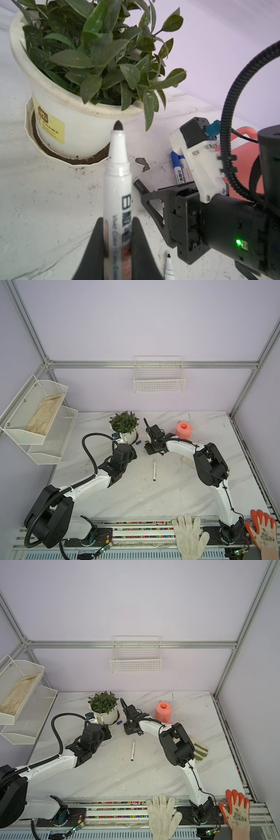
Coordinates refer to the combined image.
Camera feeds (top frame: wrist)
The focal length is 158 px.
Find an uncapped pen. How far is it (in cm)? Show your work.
Location: (117, 170)
Edge pixels: (103, 200), (131, 200)
Size in the image = 131 − 103 = 28 px
True size ≈ 1.3 cm
Depth = focal length × true size ÷ size in the image = 158 × 1.3 ÷ 28 = 7.3 cm
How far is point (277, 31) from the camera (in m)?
0.357
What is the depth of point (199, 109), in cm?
48.3
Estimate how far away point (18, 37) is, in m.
0.138
